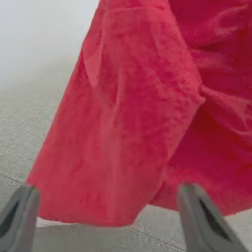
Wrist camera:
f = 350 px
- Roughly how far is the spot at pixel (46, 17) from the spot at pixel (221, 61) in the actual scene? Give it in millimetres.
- about 907 mm
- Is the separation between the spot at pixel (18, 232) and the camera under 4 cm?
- no
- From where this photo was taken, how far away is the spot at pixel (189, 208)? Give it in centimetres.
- about 9.5 cm
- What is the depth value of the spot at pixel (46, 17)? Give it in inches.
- about 39.7 in
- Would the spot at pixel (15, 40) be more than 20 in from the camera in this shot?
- yes
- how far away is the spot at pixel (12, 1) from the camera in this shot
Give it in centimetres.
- about 84.7 cm
